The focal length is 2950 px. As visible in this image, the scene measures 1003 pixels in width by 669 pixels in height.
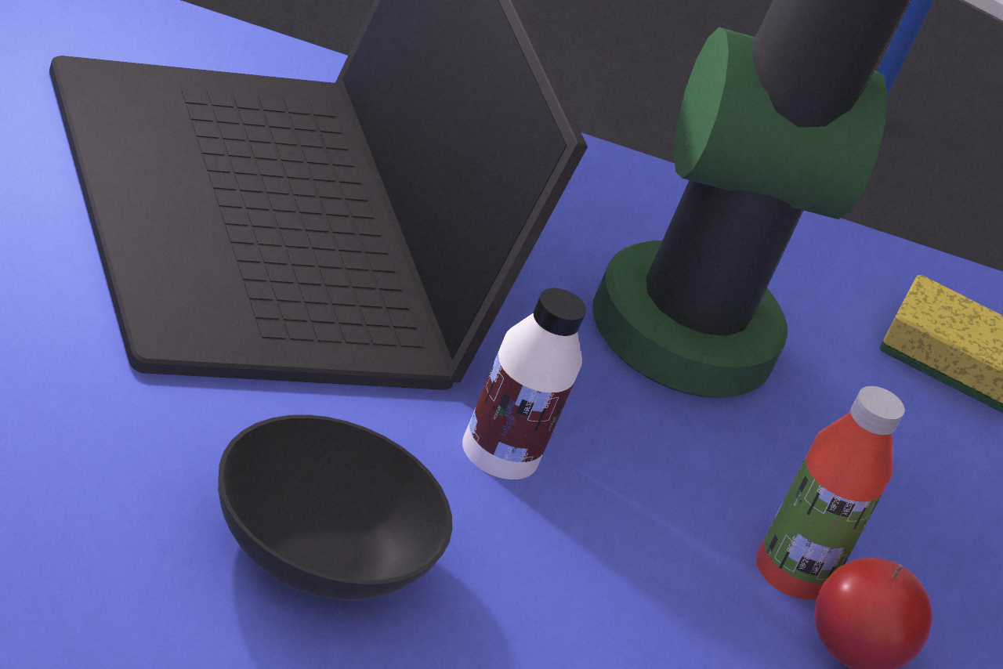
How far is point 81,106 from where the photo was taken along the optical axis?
6.571 ft

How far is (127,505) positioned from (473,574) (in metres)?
0.213

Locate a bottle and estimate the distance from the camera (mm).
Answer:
(526, 388), 1814 mm

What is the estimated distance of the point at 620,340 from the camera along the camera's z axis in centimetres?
198.6

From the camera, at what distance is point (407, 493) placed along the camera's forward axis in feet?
5.823

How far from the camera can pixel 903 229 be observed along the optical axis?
389.6cm

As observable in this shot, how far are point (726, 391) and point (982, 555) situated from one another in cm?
20.1

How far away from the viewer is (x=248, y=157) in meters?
2.017

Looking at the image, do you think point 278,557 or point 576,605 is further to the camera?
point 576,605

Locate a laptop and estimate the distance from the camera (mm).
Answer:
(324,198), 2009 mm

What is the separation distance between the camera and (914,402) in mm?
2066

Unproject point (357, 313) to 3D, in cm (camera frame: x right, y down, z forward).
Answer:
(-9.4, -1.4, 192.0)

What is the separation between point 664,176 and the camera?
7.181 feet

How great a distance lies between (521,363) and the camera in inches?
71.19

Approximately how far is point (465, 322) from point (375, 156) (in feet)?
0.670

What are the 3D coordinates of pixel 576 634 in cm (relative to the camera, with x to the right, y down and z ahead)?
(4.5, 18.0, 176.6)

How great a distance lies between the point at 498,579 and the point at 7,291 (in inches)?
14.14

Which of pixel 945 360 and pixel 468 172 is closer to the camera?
pixel 468 172

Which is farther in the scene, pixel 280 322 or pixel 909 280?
pixel 909 280
